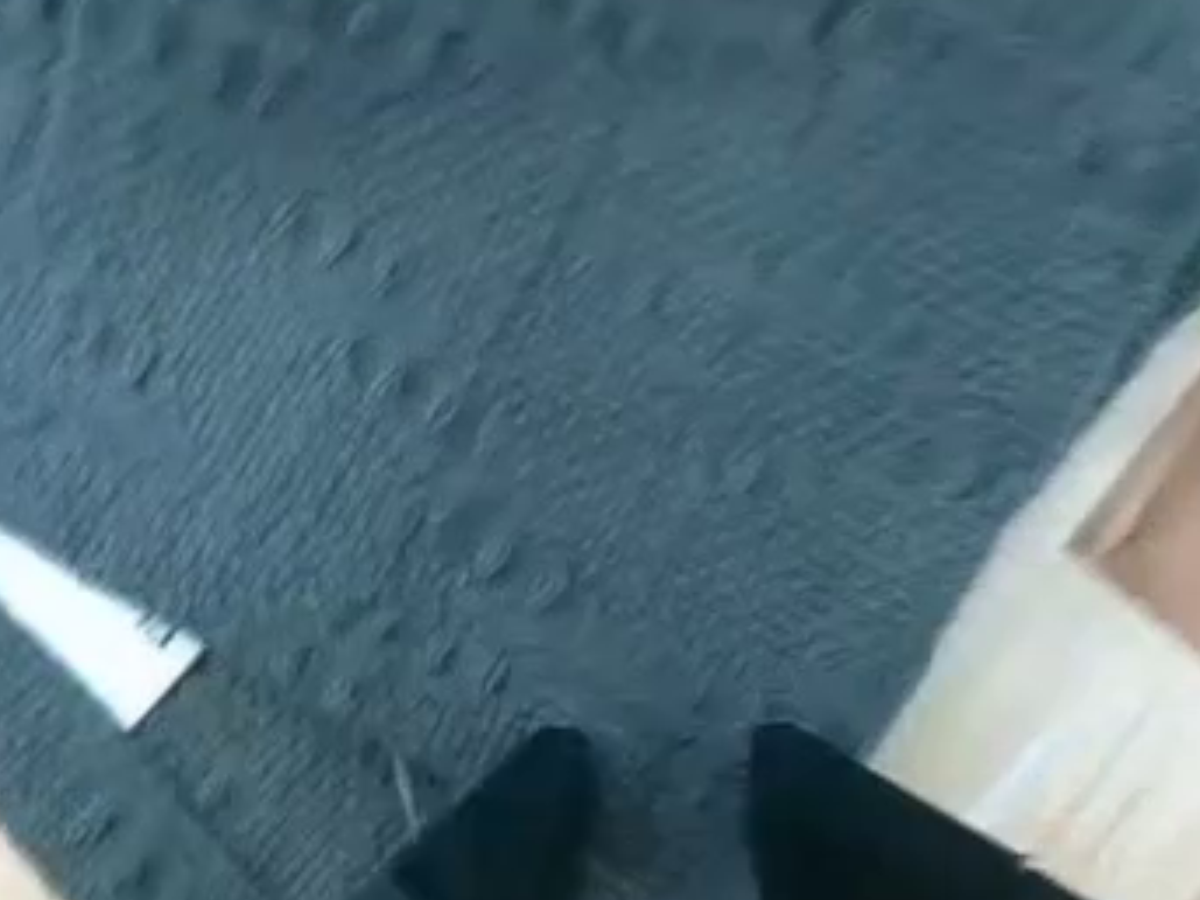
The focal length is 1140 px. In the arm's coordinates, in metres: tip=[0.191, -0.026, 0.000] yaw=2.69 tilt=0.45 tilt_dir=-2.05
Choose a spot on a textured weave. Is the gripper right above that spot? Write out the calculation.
Textured weave: at (495, 334)
Spot straight below the gripper: (675, 780)
Offset right in the image ≈ -0.019 m
Offset up in the image ≈ 0.046 m
Image right, in the arm's axes = (cos(yaw), sin(yaw)) = (cos(2.69), sin(2.69)) = (-0.900, 0.436)
Image up, in the arm's axes = (-sin(yaw), cos(yaw)) = (-0.436, -0.900)
Move = offset right × image right + offset up × image up = -0.019 × (-0.900, 0.436) + 0.046 × (-0.436, -0.900) = (-0.003, -0.050) m
Goal = tip + move = (0.191, -0.026) + (-0.003, -0.050) = (0.188, -0.076) m
Length of the move = √((-0.003)² + (-0.050)²) = 0.050 m
Lined up (within 0.02 m)? 0.050 ≥ 0.02, so no
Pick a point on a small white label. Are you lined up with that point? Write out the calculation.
Small white label: at (85, 632)
Spot straight below the gripper: (675, 780)
Offset right in the image ≈ -0.063 m
Offset up in the image ≈ 0.015 m
Image right, in the arm's axes = (cos(yaw), sin(yaw)) = (cos(2.69), sin(2.69)) = (-0.900, 0.436)
Image up, in the arm's axes = (-sin(yaw), cos(yaw)) = (-0.436, -0.900)
Move = offset right × image right + offset up × image up = -0.063 × (-0.900, 0.436) + 0.015 × (-0.436, -0.900) = (0.050, -0.041) m
Goal = tip + move = (0.191, -0.026) + (0.050, -0.041) = (0.241, -0.067) m
Length of the move = √(0.050² + (-0.041)²) = 0.065 m
Lined up (within 0.02 m)? 0.065 ≥ 0.02, so no
